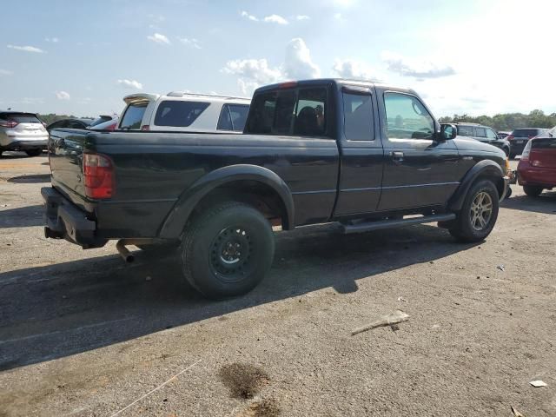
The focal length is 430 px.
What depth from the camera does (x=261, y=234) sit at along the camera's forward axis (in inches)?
156

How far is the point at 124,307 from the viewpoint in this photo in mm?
3723

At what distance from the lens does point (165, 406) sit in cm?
241

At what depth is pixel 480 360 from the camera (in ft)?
9.78

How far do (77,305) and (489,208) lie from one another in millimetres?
5347

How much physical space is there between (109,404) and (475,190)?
202 inches

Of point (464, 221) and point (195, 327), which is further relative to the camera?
point (464, 221)

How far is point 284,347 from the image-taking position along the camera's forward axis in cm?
309

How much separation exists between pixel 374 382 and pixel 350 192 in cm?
226

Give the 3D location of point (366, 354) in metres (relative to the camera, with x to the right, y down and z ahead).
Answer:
(0.61, 1.02, 3.02)

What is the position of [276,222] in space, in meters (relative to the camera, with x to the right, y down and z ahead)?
(-0.01, 0.14, 4.38)

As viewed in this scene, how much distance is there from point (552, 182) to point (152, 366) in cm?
986

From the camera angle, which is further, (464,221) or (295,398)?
(464,221)

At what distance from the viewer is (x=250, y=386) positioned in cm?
262

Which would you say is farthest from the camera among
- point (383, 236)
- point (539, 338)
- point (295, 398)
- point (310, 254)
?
point (383, 236)

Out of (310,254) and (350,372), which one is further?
(310,254)

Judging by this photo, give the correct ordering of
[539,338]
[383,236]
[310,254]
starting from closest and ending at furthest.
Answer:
[539,338], [310,254], [383,236]

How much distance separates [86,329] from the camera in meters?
3.30

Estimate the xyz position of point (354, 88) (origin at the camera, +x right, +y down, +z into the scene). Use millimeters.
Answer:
(840, -1315, 4746)

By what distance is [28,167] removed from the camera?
13.5 m

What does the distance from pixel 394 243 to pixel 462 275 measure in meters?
1.33

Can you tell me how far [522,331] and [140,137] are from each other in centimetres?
335

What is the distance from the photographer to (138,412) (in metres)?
2.35
